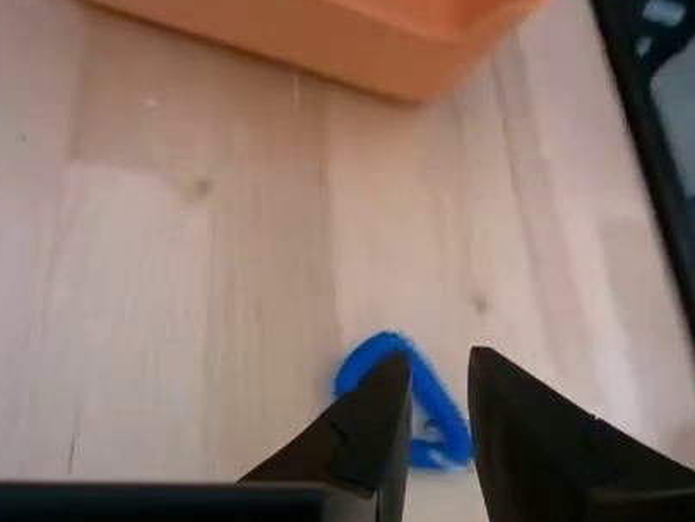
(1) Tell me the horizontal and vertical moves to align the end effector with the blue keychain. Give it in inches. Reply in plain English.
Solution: The end effector points straight at the blue keychain after shifting 0.3 inches to the right and 2.6 inches down.
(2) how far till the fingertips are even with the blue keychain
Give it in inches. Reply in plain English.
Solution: In the gripper's forward direction, the gap from the tips to the blue keychain measures 2.6 inches.
